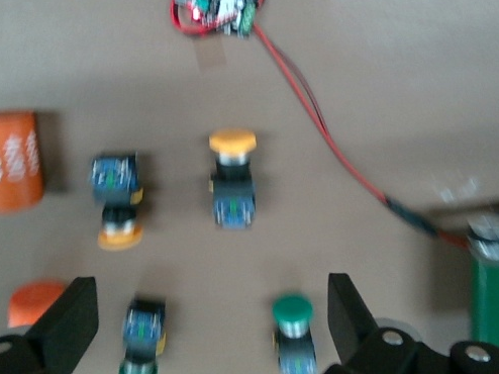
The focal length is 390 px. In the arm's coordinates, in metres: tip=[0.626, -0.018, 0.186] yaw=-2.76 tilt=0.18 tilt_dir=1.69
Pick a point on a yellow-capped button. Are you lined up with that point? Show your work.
Yellow-capped button: pixel (232, 142)
Going straight down, the gripper lands at: (235, 160)
Gap right in the image ≈ -0.003 m
Gap up in the image ≈ 0.015 m
Image right, in the arm's axes = (cos(yaw), sin(yaw)) = (cos(-2.76), sin(-2.76)) = (-0.928, -0.372)
Image up, in the arm's axes = (-sin(yaw), cos(yaw)) = (0.372, -0.928)
Move = gap right × image right + gap up × image up = -0.003 × (-0.928, -0.372) + 0.015 × (0.372, -0.928) = (0.008, -0.013) m
Goal = tip + move = (0.626, -0.018) + (0.008, -0.013) = (0.634, -0.031) m
Length of the move = √(0.008² + (-0.013)²) = 0.015 m
Lined up (within 0.02 m)? 0.015 < 0.02, so yes
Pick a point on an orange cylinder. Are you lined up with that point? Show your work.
Orange cylinder: pixel (6, 147)
Going straight down, the gripper lands at: (235, 160)
Gap right in the image ≈ -0.186 m
Gap up in the image ≈ 0.017 m
Image right, in the arm's axes = (cos(yaw), sin(yaw)) = (cos(-2.76), sin(-2.76)) = (-0.928, -0.372)
Image up, in the arm's axes = (-sin(yaw), cos(yaw)) = (0.372, -0.928)
Move = gap right × image right + gap up × image up = -0.186 × (-0.928, -0.372) + 0.017 × (0.372, -0.928) = (0.179, 0.053) m
Goal = tip + move = (0.626, -0.018) + (0.179, 0.053) = (0.805, 0.035) m
Length of the move = √(0.179² + 0.053²) = 0.187 m
Lined up (within 0.02 m)? 0.187 ≥ 0.02, so no
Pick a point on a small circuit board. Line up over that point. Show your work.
Small circuit board: pixel (223, 7)
Going straight down, the gripper lands at: (235, 160)
Gap right in the image ≈ -0.008 m
Gap up in the image ≈ 0.121 m
Image right, in the arm's axes = (cos(yaw), sin(yaw)) = (cos(-2.76), sin(-2.76)) = (-0.928, -0.372)
Image up, in the arm's axes = (-sin(yaw), cos(yaw)) = (0.372, -0.928)
Move = gap right × image right + gap up × image up = -0.008 × (-0.928, -0.372) + 0.121 × (0.372, -0.928) = (0.052, -0.109) m
Goal = tip + move = (0.626, -0.018) + (0.052, -0.109) = (0.678, -0.127) m
Length of the move = √(0.052² + (-0.109)²) = 0.121 m
Lined up to begin with (within 0.02 m)? 0.121 ≥ 0.02, so no
